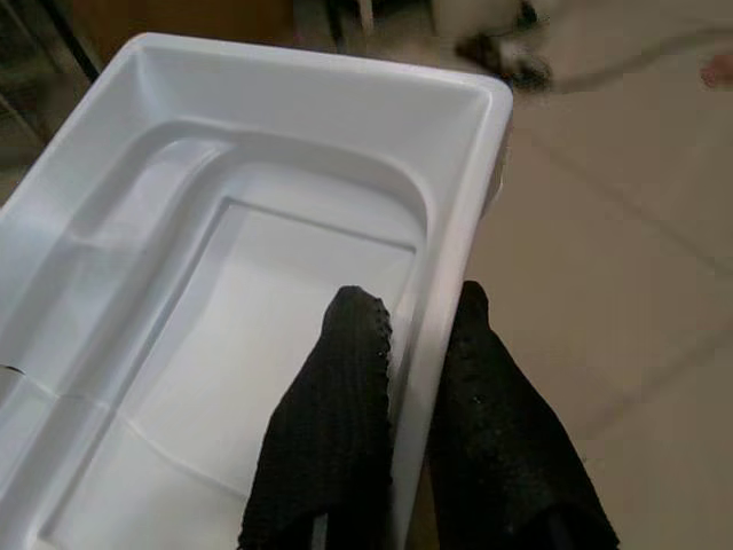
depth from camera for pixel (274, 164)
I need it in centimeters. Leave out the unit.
13.2
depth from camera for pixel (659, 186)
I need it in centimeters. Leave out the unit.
77.5
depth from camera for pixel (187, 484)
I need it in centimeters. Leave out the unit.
11.2
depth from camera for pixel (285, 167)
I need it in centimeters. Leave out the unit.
13.1
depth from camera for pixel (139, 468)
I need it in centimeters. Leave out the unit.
11.6
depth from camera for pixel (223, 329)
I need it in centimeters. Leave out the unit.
12.4
